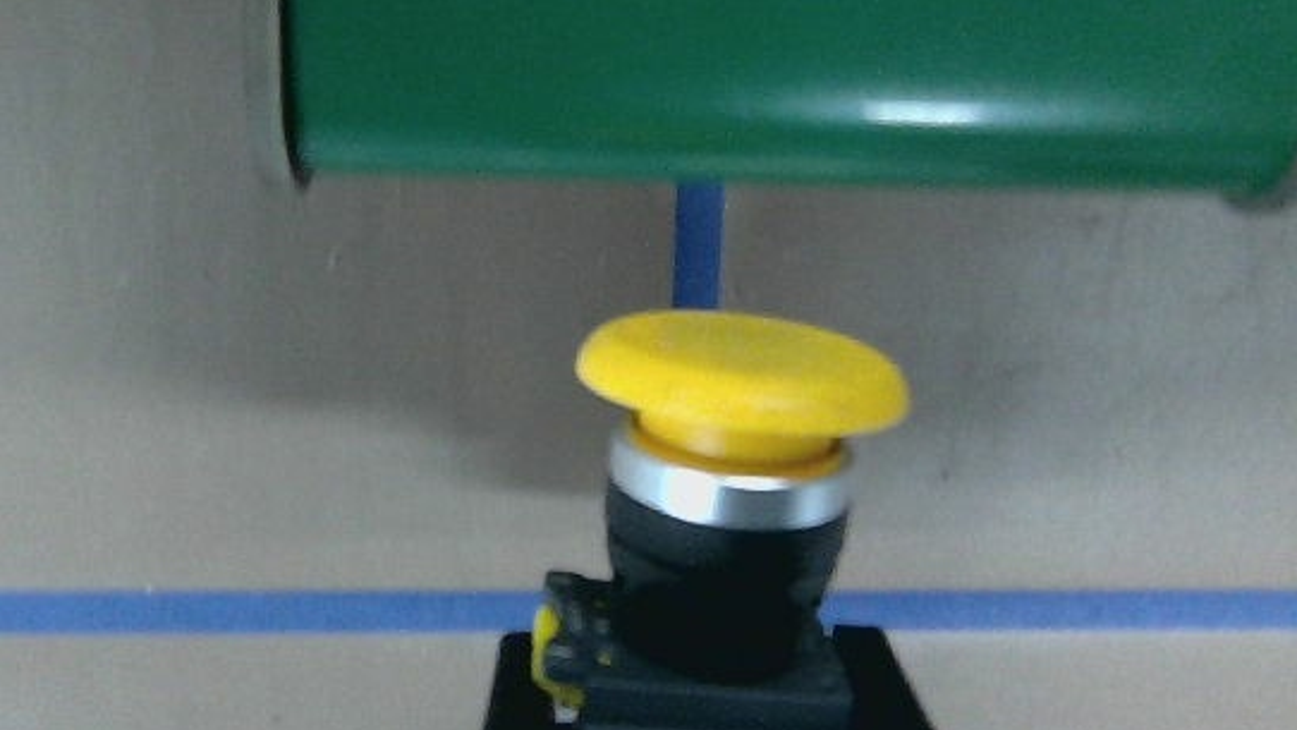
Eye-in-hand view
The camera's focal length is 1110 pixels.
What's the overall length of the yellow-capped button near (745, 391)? 0.042 m
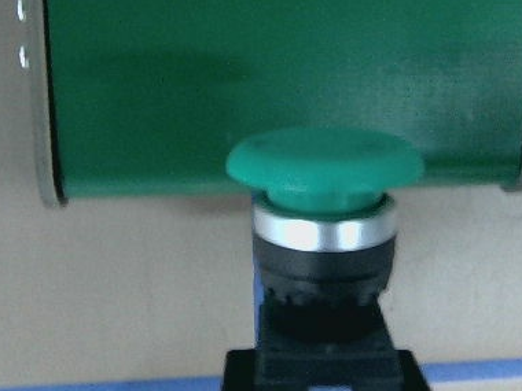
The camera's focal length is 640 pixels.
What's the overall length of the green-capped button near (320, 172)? 0.043 m
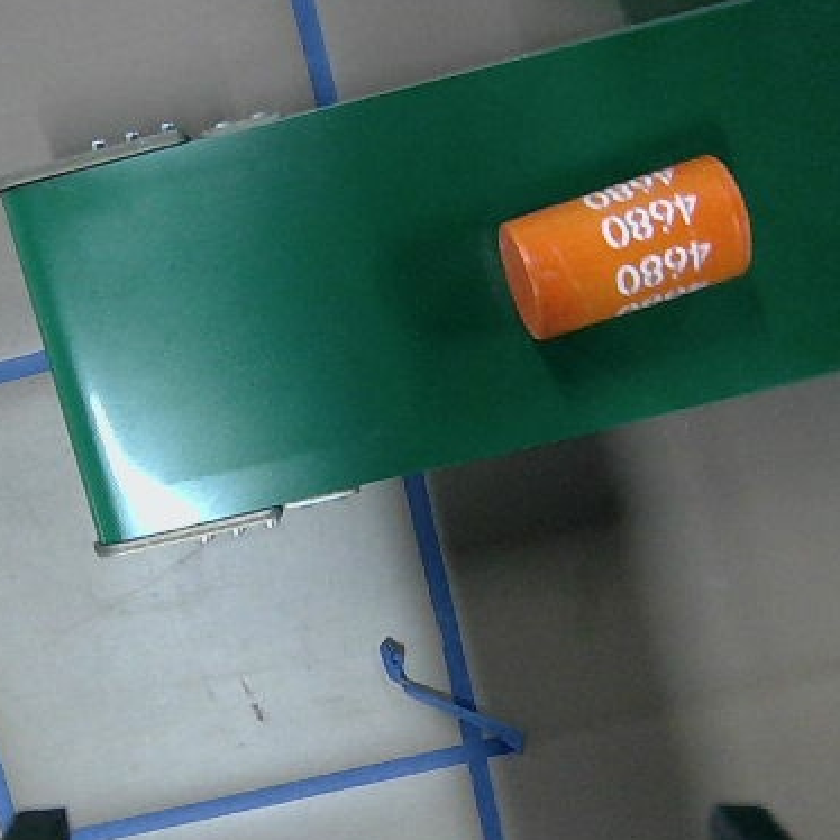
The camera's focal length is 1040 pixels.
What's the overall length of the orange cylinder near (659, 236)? 0.086 m
